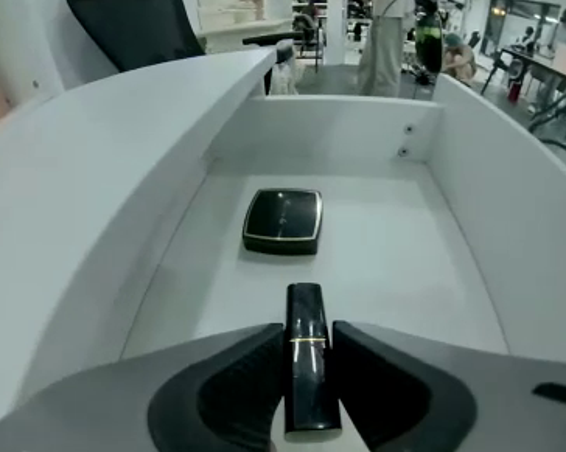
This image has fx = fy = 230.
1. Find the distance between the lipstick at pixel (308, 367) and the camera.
About 10.2cm.
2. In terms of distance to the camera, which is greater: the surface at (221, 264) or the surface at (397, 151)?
The surface at (397, 151).
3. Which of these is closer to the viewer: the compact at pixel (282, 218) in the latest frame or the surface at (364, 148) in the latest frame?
The compact at pixel (282, 218) in the latest frame.
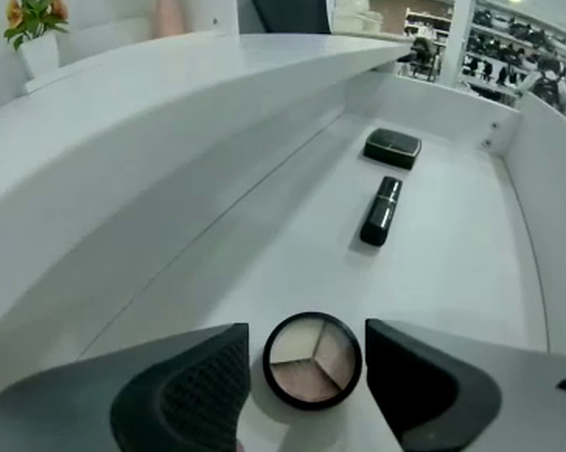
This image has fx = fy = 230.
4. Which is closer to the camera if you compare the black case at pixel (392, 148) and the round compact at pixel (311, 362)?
The round compact.
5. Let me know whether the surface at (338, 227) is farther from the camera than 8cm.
Yes.
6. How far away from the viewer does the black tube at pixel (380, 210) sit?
About 17.2cm.
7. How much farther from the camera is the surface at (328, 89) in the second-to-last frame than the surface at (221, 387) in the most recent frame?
230.7cm.
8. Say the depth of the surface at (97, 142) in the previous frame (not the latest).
About 9.4cm.
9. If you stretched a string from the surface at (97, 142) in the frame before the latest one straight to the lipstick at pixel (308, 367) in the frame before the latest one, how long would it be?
About 14.7cm.
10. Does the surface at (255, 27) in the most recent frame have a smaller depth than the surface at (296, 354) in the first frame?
No.
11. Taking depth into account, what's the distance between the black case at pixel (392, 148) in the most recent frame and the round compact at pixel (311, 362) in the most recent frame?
About 24.4cm.
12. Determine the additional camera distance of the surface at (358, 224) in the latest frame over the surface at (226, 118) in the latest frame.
About 13.4cm.
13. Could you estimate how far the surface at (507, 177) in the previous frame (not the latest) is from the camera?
About 12.6cm.
